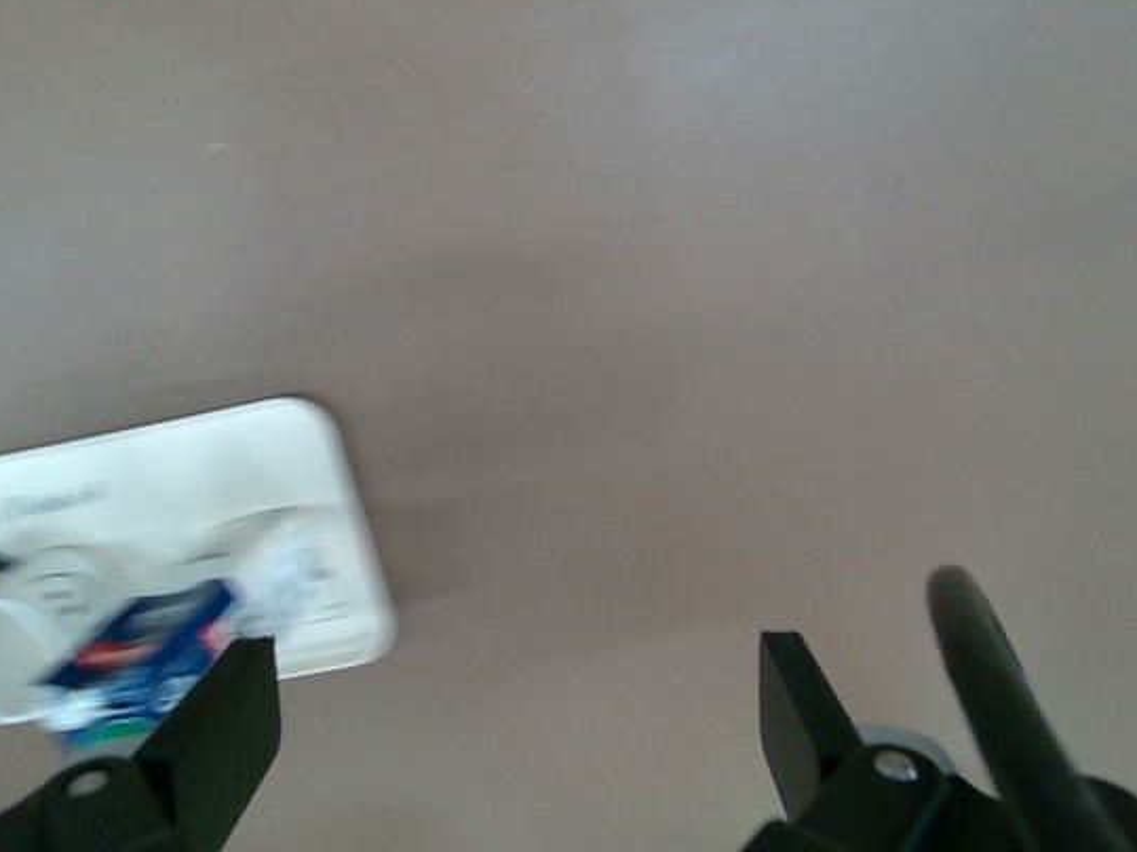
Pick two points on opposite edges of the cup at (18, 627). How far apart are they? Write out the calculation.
True span ≈ 11.0 cm
Edge pixels: (16, 559), (23, 719)
Span in pixels = √((23 − 16)² + (719 − 559)²) = 160 px
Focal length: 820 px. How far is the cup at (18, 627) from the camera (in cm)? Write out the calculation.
Depth = focal length × true span ÷ span in pixels = 820 × 11.0 ÷ 160 = 56.4 cm
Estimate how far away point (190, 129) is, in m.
0.547
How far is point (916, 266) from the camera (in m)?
0.557
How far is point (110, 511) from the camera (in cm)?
61.0
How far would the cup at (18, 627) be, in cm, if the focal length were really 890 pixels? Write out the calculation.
Depth = focal length × true span ÷ span in pixels = 890 × 11.0 ÷ 160 = 61.2 cm
